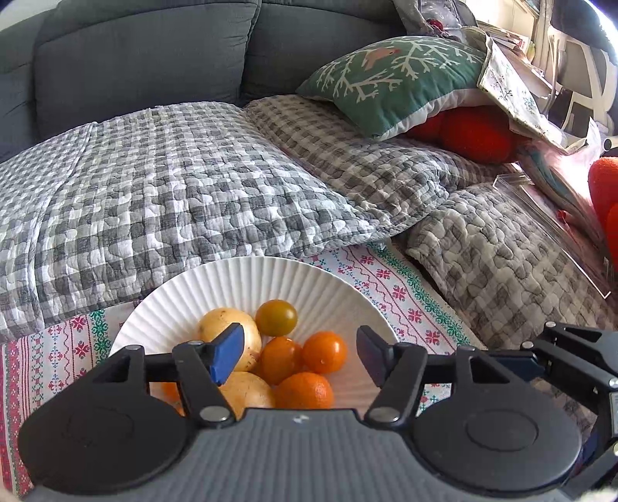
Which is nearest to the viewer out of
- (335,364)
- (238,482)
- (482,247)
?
(238,482)

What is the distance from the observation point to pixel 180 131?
1.403 ft

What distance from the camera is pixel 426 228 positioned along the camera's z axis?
11.80 inches

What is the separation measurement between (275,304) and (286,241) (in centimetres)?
8.2

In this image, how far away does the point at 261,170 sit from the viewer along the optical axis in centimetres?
32.6

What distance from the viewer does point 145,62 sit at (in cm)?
45.6

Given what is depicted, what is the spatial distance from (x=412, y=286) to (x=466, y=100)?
13.07 inches

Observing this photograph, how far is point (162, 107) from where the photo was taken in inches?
19.87

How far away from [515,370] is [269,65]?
0.750m

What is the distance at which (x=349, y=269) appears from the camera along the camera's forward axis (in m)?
0.301

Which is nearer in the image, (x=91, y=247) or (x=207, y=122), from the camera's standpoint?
(x=91, y=247)

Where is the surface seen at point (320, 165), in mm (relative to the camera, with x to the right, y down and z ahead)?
(30, -147, 411)

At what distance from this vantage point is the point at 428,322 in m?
0.259

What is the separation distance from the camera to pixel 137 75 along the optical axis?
0.464 metres

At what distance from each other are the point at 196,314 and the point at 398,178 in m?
0.275

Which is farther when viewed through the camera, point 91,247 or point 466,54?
point 466,54

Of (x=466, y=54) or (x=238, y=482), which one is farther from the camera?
(x=466, y=54)

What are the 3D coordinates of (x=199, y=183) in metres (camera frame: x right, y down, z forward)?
(-0.108, -0.087, 0.288)

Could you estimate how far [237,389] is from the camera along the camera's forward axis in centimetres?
16.2

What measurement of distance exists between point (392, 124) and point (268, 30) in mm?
481

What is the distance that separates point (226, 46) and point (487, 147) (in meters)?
0.598

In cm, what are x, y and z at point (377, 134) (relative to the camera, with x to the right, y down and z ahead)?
(10.7, -17.9, 36.0)

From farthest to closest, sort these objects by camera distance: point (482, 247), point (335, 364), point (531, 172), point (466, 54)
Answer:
1. point (531, 172)
2. point (466, 54)
3. point (482, 247)
4. point (335, 364)
